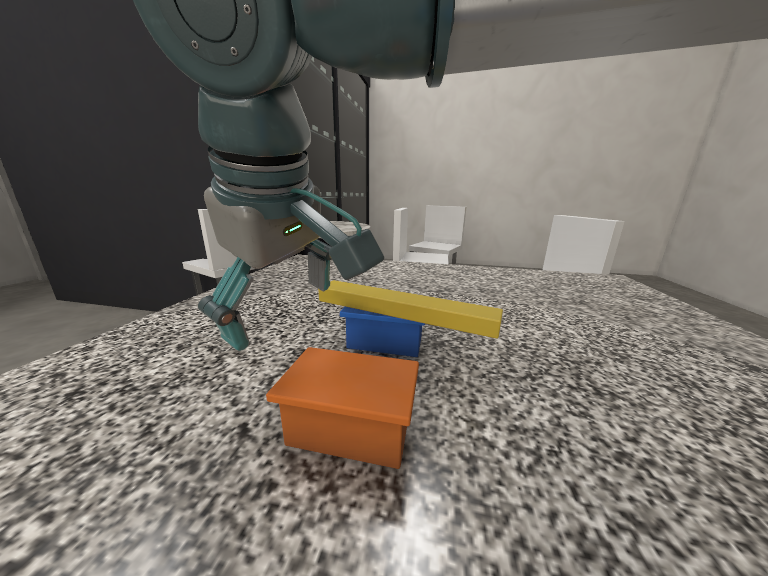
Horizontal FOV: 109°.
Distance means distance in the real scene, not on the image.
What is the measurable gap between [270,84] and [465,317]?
26.0 centimetres

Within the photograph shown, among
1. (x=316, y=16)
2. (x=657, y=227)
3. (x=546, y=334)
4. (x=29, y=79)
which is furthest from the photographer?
(x=657, y=227)

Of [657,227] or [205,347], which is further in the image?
[657,227]

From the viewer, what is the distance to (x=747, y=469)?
220 millimetres

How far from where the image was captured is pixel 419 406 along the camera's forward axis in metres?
0.280

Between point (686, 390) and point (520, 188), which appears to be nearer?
point (686, 390)

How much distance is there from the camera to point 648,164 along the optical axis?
132.75 inches

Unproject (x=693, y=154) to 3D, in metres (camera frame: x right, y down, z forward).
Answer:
(3.678, -1.586, 3.257)

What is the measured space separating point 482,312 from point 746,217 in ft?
13.902

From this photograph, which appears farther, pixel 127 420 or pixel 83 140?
pixel 83 140

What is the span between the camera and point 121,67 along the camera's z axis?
5.721 feet

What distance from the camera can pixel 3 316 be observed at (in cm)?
221.4

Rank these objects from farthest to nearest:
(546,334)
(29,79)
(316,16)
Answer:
1. (29,79)
2. (546,334)
3. (316,16)

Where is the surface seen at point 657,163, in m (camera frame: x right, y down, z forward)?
(3.345, -1.523, 3.351)

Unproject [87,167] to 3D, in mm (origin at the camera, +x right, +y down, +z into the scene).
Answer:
(-2198, -893, 2032)

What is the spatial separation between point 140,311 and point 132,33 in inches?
77.11

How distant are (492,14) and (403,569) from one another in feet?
0.933

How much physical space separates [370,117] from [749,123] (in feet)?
13.292

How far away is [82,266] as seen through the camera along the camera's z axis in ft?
7.735

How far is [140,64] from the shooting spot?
1.713 meters

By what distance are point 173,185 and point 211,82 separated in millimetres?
2360

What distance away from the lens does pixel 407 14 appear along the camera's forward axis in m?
0.119

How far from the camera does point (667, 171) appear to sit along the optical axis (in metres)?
3.356
